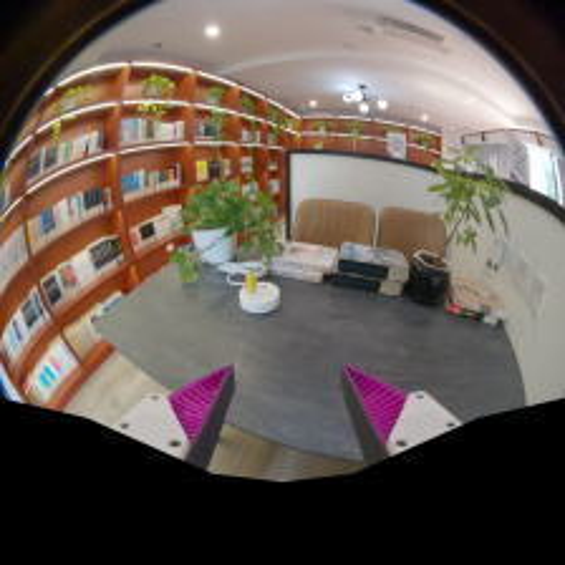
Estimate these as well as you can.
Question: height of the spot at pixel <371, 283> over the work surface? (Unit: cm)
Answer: 2.5 centimeters

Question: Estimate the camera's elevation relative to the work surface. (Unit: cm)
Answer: 32.6 centimeters

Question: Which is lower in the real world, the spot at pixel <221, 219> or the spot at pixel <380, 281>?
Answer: the spot at pixel <380, 281>

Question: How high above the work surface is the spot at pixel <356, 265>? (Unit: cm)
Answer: 6.9 centimeters

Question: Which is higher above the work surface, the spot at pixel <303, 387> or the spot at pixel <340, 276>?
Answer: the spot at pixel <340, 276>

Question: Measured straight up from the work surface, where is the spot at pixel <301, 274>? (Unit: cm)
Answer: 1.8 centimeters

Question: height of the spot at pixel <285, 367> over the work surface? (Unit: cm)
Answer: 0.0 centimeters

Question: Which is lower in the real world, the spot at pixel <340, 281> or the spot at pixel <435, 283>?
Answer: the spot at pixel <340, 281>

